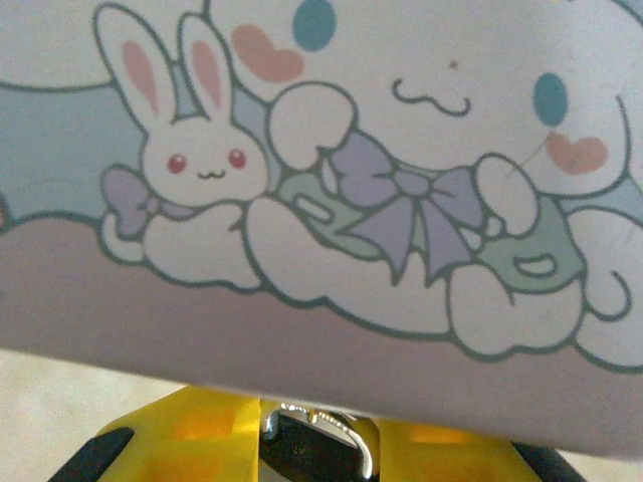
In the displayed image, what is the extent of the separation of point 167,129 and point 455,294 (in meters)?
0.04

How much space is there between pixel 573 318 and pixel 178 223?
0.180 ft

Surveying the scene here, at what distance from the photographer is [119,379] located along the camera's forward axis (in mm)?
105

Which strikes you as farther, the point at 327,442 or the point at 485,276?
the point at 327,442

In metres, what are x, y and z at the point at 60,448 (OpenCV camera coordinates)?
(-0.065, 0.052, 0.100)

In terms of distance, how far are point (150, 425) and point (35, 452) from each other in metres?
0.06

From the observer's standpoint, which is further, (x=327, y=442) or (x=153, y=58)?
(x=327, y=442)

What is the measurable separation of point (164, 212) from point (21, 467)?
0.09 meters

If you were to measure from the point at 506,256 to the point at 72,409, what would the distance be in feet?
0.36

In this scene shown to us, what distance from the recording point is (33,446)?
0.10m

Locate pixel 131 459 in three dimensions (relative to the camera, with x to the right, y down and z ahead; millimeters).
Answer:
(-27, 32, 58)

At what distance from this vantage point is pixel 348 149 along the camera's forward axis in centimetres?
5.3

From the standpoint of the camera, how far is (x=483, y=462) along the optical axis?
5.7 cm

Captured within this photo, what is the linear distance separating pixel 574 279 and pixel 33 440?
0.12 m

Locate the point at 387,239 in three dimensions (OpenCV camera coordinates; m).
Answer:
(0.010, -0.001, 0.053)

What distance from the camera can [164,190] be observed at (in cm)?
5.2

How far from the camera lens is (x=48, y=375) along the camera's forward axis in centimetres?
10.2

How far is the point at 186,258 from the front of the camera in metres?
0.05

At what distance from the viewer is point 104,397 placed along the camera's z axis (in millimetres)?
104

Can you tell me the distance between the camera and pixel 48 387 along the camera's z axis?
0.10 meters
